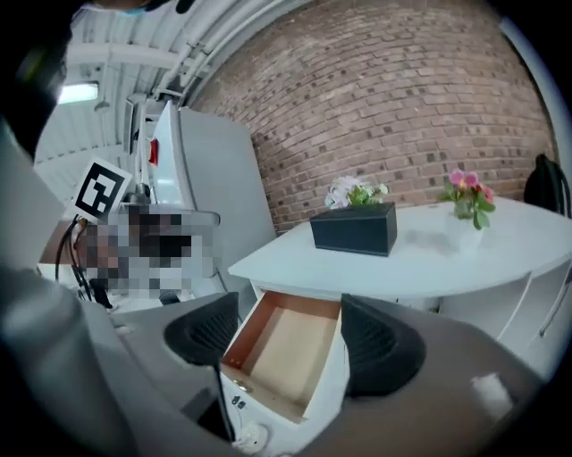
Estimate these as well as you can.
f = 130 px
Question: Depth reading at point (x=266, y=203)?
Answer: It's about 38.9 inches away.

Question: How distant is point (x=164, y=179) from point (x=220, y=245)?
Answer: About 17.7 inches, straight-line.

Question: Can you tell how far point (x=367, y=235) is from the camera?
Answer: The camera is 10.7 inches from point (x=367, y=235).

Question: Okay, point (x=381, y=255) versus point (x=220, y=245): which one's closer to the camera?
Answer: The closer one is point (x=381, y=255).

